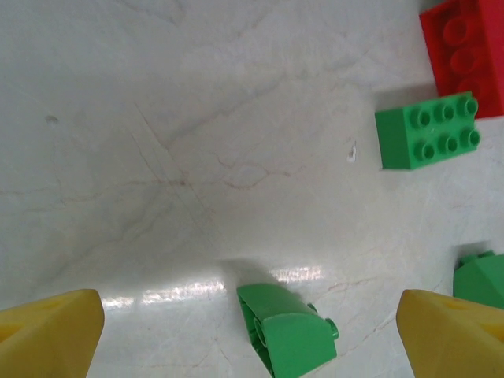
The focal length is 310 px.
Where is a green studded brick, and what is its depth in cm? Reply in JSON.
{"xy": [428, 130], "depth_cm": 15.3}
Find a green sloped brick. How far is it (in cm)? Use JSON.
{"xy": [288, 335], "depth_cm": 12.2}
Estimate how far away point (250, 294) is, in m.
0.141
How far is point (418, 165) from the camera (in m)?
0.153
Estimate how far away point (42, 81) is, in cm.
11.4
